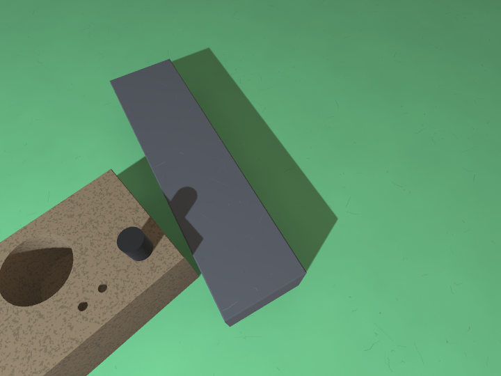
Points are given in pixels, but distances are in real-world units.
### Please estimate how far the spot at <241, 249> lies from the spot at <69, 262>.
5.2 in.

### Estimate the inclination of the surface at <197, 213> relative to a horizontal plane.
0°.

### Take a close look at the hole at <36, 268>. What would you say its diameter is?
1.7 in.

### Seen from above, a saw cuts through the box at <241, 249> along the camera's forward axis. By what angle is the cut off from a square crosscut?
61°.

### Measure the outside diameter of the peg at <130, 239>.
0.6 in.

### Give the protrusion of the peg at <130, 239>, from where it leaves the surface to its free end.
0.7 in.

